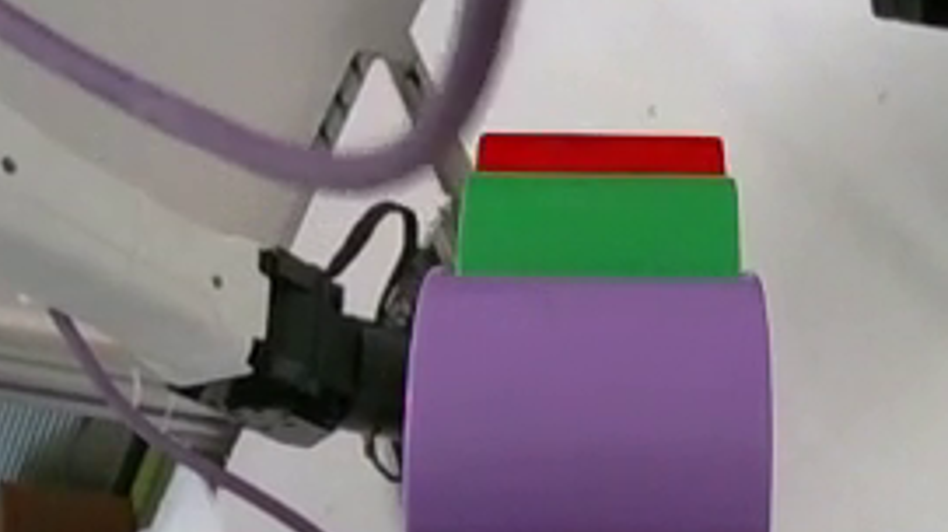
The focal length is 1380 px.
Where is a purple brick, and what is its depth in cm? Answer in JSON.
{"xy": [589, 418], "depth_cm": 11.9}
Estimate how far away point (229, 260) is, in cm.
63.5
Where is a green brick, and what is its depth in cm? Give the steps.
Position in the image: (526, 225)
Edge pixels: (463, 224), (739, 229)
Apparent span = √((739 - 463)² + (229 - 224)²) = 276 px
Real span ≈ 3.1 cm
Depth = focal length · real span / apparent span = 1380 · 3.1 / 276 = 15.5 cm
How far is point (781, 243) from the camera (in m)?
0.55
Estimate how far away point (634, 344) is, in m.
0.12
